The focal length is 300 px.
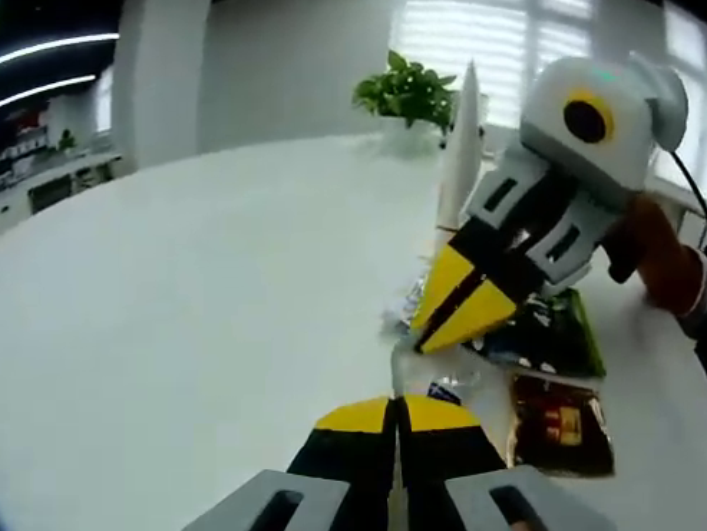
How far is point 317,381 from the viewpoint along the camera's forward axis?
0.155 m

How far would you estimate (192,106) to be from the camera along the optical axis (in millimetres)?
2152

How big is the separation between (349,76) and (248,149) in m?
1.814

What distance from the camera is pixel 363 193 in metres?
0.487

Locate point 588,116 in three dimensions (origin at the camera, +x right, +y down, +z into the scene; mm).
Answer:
(103, -67, 93)

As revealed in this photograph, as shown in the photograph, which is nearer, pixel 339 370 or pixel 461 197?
pixel 339 370

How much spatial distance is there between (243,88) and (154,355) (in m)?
3.378

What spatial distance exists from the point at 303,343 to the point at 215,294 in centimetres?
8.9

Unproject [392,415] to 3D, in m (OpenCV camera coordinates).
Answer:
(0.013, 0.055, 0.101)

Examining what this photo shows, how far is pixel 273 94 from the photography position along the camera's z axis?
2602mm

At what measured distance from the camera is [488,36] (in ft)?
5.518

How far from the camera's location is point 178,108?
6.660 feet

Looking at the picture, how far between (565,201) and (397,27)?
2623mm

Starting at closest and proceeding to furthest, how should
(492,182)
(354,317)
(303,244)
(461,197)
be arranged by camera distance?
(492,182) → (354,317) → (461,197) → (303,244)

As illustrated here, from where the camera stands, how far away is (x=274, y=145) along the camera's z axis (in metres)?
1.036

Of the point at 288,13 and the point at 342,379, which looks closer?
the point at 342,379

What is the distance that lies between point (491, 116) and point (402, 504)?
8.144 feet

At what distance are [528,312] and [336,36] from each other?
2.841 meters

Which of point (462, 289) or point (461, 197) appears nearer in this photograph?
point (462, 289)

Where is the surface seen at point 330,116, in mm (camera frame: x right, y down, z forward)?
(-235, -1321, 2493)

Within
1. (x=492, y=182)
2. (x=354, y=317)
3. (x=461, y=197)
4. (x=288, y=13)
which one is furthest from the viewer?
(x=288, y=13)

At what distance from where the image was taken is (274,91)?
8.477 feet

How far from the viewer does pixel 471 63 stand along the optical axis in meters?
0.194
